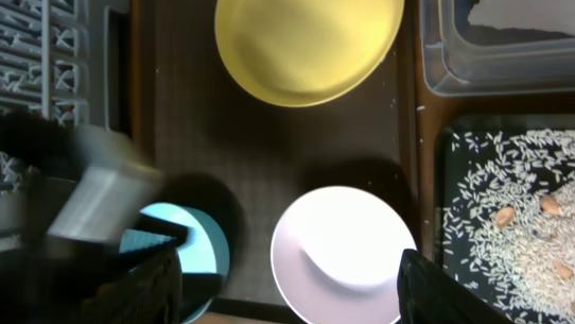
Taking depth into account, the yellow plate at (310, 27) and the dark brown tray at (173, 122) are 19 cm apart.
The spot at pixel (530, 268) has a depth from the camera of 27 cm.
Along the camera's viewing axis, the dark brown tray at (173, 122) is 39 cm out.
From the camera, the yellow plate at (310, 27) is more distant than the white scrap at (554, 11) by 9 cm.
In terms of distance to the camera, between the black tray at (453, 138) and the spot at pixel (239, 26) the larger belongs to the spot at pixel (239, 26).
